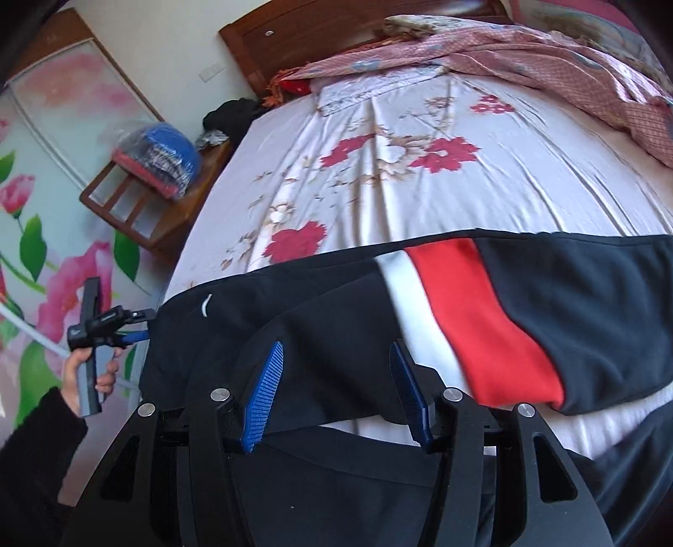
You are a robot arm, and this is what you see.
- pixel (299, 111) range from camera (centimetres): 82.5
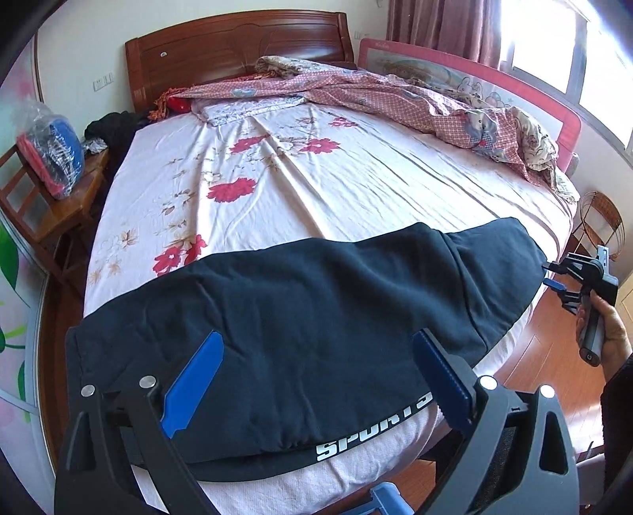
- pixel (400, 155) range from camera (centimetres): 58.1
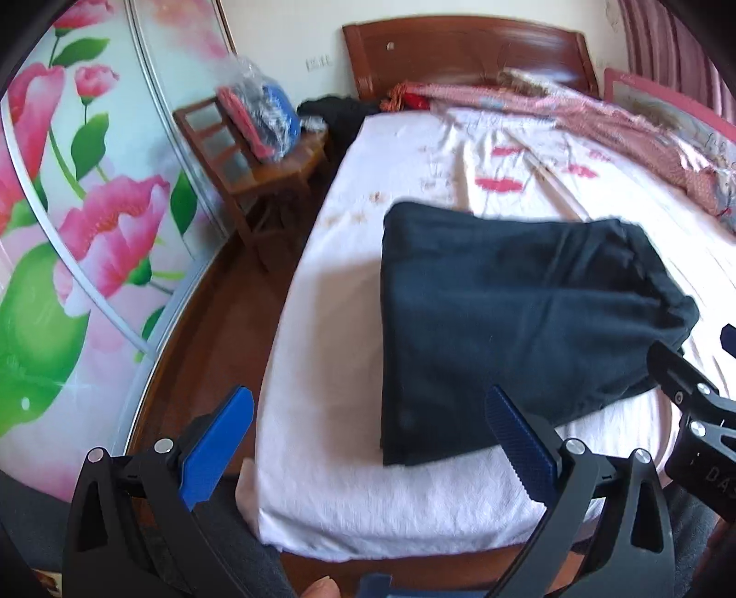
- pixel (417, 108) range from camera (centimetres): 113.7
